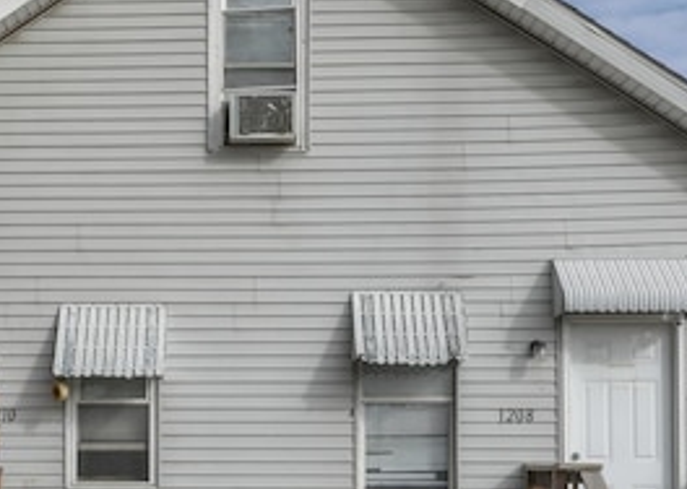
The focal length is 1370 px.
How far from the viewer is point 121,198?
36.6 ft

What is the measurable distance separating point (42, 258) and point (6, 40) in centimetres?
184

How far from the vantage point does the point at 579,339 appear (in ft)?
36.6

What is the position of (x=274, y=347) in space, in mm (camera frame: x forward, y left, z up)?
(11092, 561, -834)

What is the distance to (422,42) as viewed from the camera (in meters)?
11.3

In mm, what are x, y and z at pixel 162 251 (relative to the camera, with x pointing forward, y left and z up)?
(11126, 1476, -52)

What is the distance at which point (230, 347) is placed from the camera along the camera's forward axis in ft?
36.3

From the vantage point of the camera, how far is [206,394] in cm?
1102

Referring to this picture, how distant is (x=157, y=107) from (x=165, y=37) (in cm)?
58

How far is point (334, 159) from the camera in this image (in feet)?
37.1

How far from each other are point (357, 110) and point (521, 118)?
1321 millimetres

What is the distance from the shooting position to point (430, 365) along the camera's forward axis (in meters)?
10.9

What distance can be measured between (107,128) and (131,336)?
1739 millimetres

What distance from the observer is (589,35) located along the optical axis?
11.0 meters

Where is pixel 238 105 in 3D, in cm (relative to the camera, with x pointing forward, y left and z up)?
(1112, 85, 112)

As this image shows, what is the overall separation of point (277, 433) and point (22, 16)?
3988mm

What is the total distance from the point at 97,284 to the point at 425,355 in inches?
107

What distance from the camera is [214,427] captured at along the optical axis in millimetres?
10984
